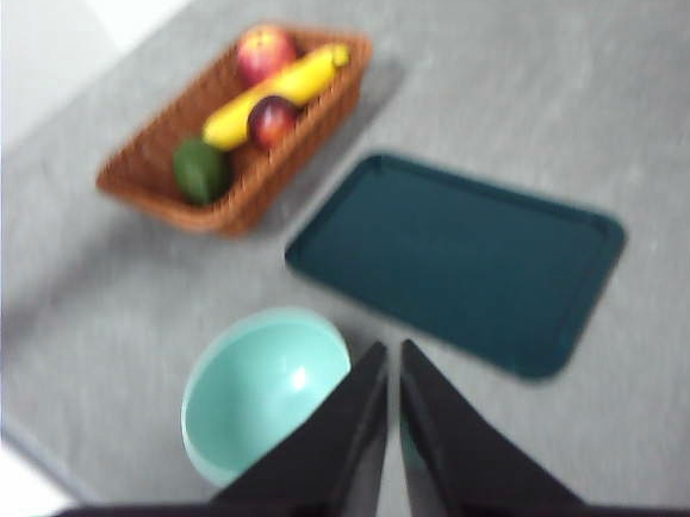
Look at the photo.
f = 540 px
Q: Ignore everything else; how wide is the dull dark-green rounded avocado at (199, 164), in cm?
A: 5.6 centimetres
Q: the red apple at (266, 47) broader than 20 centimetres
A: no
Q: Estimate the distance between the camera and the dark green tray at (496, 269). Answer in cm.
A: 44.0 centimetres
